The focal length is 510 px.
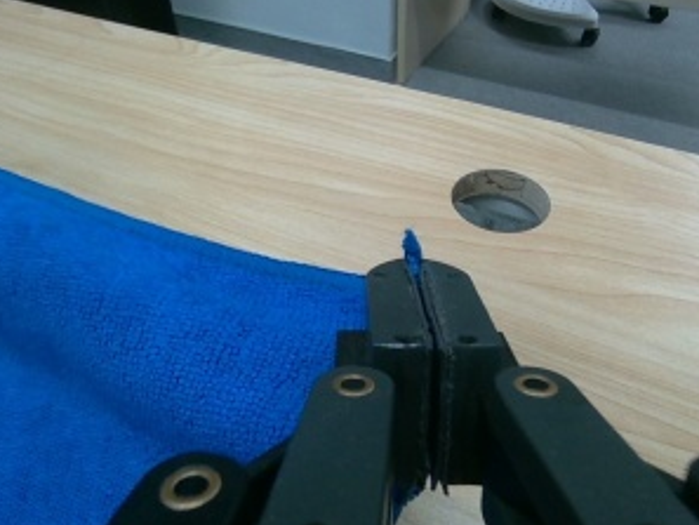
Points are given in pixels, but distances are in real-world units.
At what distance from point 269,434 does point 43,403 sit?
119 mm

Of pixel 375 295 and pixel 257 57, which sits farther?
pixel 257 57

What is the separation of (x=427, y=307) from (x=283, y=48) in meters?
1.649

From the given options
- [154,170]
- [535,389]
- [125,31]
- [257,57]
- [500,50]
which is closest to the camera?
[535,389]

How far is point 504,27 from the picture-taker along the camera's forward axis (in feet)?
5.608

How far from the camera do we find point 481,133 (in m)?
0.300

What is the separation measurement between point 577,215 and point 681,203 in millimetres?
56

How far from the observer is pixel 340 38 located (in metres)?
1.488

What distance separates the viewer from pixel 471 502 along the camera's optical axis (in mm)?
160

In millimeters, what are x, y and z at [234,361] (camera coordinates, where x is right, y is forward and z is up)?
(-26, 117, -23)

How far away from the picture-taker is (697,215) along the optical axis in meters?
0.246

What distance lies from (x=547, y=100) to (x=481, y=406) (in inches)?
58.89

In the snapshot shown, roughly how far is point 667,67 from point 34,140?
5.626 ft

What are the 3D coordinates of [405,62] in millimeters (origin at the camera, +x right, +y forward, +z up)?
(164, 1470, 574)

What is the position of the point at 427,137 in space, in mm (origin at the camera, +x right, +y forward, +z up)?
(46, 298, 73)

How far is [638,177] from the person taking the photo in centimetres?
26.7

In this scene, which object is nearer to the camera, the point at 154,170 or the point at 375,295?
the point at 375,295

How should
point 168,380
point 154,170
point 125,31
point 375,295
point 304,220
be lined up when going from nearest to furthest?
point 375,295
point 168,380
point 304,220
point 154,170
point 125,31

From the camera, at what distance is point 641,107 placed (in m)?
1.349

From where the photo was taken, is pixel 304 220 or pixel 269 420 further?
pixel 304 220

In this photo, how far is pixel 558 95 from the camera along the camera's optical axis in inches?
55.49

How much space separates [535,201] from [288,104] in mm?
166

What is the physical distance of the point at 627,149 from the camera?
0.284 meters
